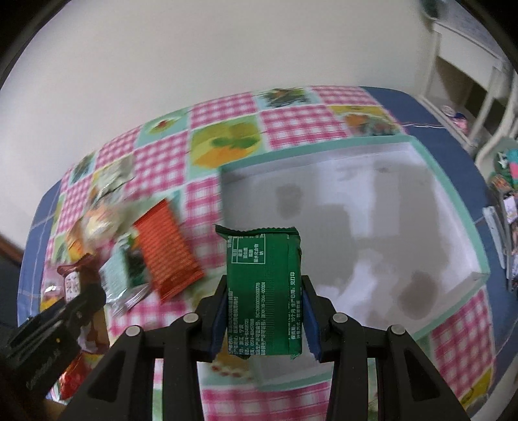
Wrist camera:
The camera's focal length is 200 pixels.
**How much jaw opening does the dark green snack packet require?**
approx. 3.8 cm

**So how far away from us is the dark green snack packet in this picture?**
approx. 10.4 cm

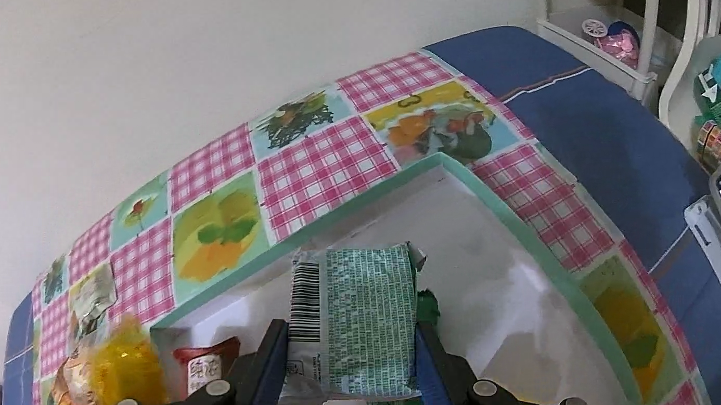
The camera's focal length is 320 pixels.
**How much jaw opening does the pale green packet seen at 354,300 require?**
approx. 4.6 cm

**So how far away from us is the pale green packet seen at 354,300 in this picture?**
approx. 11.8 cm

